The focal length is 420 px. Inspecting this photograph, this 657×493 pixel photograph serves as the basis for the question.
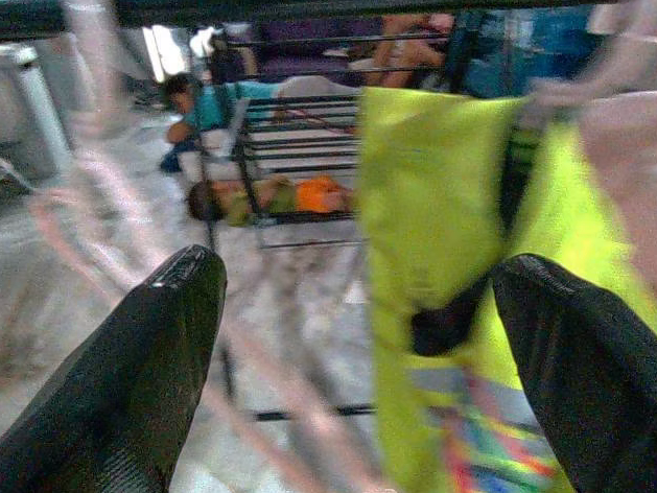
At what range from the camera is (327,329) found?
105.2 centimetres

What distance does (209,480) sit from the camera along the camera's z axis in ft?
2.611

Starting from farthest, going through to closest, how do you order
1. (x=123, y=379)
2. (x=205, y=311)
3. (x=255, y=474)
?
1. (x=255, y=474)
2. (x=205, y=311)
3. (x=123, y=379)

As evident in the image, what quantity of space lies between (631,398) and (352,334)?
99.7cm

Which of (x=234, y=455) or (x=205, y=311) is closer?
(x=205, y=311)

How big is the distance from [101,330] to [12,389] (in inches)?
45.05

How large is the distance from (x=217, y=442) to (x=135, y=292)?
884 mm

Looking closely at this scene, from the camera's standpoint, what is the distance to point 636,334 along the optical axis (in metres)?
0.066

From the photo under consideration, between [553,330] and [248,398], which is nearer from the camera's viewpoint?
[553,330]

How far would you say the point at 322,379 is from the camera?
3.090ft

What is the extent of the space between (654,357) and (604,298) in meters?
0.014

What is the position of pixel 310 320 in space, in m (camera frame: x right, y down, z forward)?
(-0.045, 0.188, 1.078)

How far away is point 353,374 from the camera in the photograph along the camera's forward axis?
0.950 meters

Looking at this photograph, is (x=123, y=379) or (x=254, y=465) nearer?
(x=123, y=379)

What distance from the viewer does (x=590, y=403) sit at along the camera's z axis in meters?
0.069

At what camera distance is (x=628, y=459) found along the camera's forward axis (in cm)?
6.3

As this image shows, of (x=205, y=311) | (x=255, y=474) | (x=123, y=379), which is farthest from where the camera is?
(x=255, y=474)

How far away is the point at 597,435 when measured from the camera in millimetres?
68

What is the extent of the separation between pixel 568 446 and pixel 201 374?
0.230 ft

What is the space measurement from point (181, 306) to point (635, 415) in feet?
0.240

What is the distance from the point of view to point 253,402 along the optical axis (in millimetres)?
904

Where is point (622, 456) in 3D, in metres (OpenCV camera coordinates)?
(0.044, 0.032, 0.064)

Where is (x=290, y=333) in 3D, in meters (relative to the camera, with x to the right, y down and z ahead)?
(-0.093, 0.216, 1.043)
